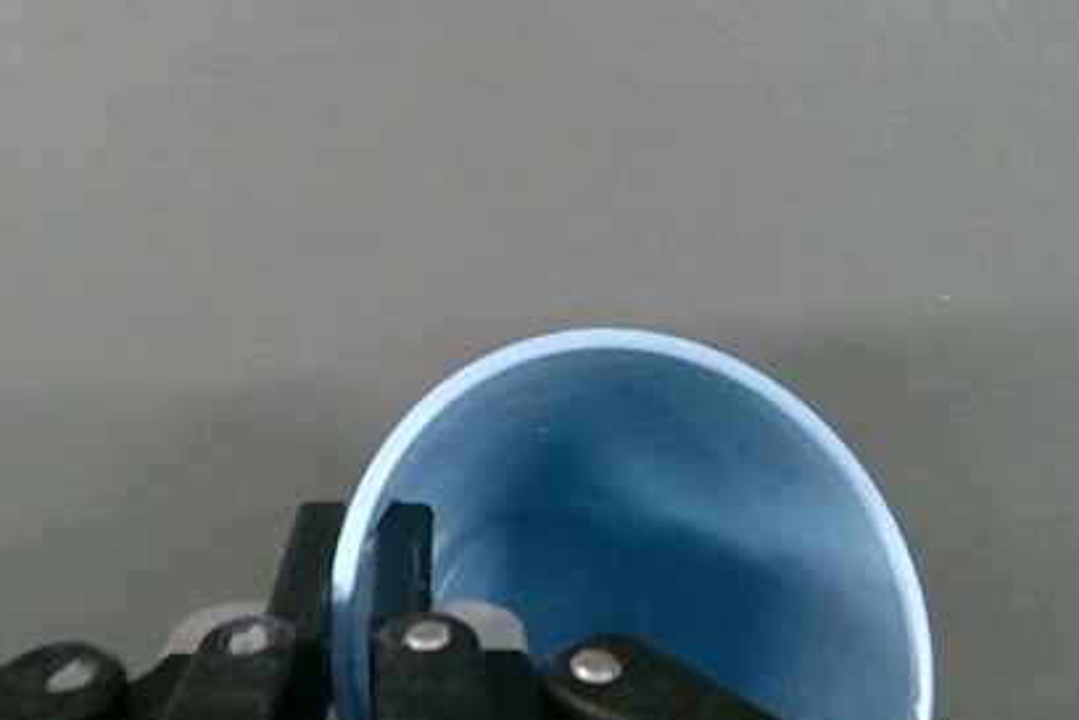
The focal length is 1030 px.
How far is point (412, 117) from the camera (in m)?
0.26
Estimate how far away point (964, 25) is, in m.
0.27
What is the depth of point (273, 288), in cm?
26.1
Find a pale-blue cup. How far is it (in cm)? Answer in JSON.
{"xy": [618, 481], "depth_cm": 18.9}
